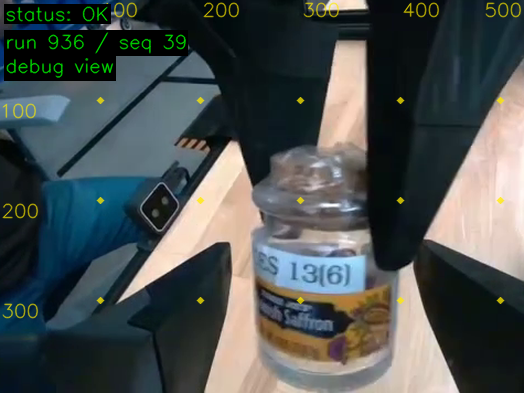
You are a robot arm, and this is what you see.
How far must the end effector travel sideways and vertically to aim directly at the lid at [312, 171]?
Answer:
left 0.4 cm and up 3.2 cm
